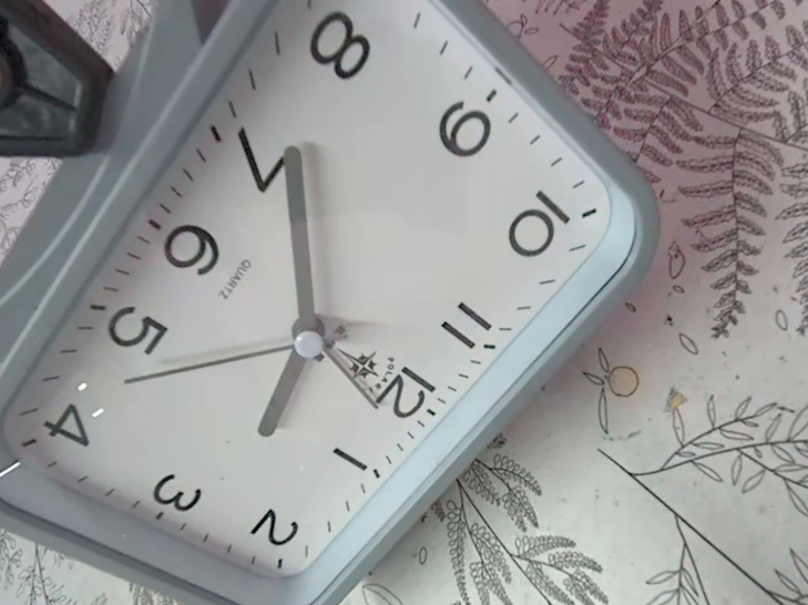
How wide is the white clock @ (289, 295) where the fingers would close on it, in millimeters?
96 millimeters
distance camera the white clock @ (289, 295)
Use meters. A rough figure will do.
0.16 meters
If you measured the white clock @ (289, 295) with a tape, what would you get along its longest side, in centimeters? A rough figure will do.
14 centimeters
